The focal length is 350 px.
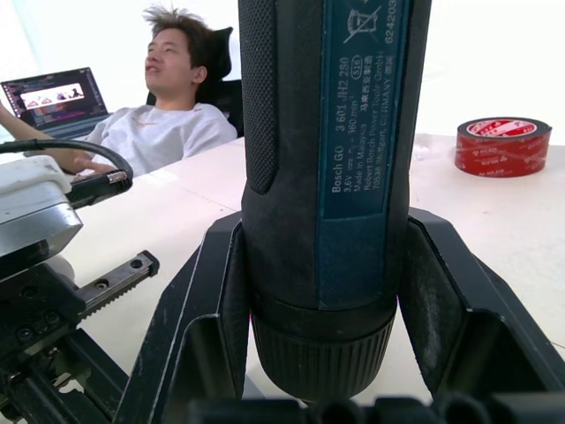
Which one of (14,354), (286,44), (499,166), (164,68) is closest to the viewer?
(286,44)

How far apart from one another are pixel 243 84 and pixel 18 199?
66 mm

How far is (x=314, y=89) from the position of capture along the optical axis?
0.060 metres

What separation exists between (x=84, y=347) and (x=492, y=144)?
45.1 centimetres

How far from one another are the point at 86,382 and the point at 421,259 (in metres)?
0.137

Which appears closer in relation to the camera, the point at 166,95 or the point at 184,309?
the point at 184,309

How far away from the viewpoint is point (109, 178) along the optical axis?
0.116 metres

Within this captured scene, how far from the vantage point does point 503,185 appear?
1.328 feet

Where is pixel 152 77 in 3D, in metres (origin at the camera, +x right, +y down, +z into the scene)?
(-0.366, -0.370, 0.977)

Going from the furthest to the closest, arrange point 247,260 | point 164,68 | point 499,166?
1. point 164,68
2. point 499,166
3. point 247,260

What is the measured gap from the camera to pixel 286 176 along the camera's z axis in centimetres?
6.6

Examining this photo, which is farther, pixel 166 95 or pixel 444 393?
pixel 166 95

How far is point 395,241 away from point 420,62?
3.5cm

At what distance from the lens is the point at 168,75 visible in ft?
3.197

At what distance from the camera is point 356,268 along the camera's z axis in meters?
0.071

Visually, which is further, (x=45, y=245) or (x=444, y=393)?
(x=45, y=245)

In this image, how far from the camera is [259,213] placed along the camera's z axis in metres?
0.073

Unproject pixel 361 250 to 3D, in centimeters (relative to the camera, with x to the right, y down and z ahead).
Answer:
(1.6, 0.8, 7.0)

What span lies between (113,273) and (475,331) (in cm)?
15.0

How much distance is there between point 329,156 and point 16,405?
5.76 inches

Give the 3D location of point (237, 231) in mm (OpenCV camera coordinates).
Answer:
(-10, 5, 79)

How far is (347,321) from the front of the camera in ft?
0.247

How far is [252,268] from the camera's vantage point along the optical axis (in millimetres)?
79
